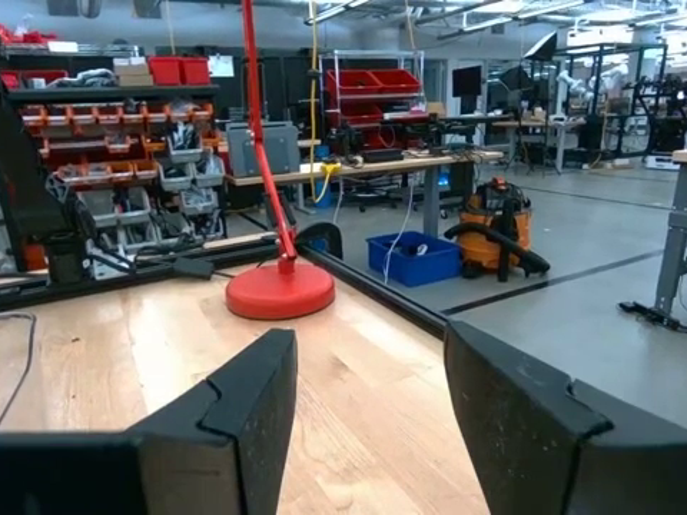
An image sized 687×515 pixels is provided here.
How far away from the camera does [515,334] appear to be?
83.89 inches

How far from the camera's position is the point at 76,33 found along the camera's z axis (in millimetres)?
4068

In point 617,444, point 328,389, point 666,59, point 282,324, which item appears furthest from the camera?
point 666,59

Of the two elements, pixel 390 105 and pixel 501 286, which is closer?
pixel 501 286

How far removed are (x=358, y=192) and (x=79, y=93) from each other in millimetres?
2917

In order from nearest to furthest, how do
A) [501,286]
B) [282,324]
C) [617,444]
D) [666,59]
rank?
1. [617,444]
2. [282,324]
3. [501,286]
4. [666,59]

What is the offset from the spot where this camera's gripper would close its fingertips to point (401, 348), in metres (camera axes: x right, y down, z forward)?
(0.052, 0.074, 0.364)

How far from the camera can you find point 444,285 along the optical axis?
2.70m

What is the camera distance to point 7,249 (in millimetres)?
2375

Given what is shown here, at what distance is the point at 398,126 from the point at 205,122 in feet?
8.23

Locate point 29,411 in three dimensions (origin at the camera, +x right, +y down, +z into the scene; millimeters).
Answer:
(-277, 136, 391)

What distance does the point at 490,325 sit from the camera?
2217mm

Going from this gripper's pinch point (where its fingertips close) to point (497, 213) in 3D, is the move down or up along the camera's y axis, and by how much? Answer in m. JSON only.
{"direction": "up", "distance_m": 0.271}

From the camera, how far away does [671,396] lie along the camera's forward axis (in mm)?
1635

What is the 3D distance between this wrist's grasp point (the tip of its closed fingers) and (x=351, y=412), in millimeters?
287

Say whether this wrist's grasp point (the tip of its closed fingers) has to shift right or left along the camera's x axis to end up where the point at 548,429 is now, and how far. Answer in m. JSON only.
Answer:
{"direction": "right", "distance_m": 0.022}

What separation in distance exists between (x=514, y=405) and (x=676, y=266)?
2620 mm

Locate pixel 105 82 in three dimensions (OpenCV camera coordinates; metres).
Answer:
(-1.058, -0.778, 1.996)

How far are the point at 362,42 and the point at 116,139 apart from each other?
12.409 feet

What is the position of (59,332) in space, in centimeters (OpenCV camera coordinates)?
(-34.3, 9.1, 53.8)

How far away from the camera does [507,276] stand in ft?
8.97

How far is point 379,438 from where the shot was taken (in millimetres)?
347

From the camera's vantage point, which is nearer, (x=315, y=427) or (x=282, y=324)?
(x=315, y=427)

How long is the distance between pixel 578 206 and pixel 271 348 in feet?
15.90

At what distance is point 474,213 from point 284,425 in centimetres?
282.7

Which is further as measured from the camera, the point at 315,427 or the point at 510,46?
the point at 510,46

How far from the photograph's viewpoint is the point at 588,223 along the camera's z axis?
3.78m
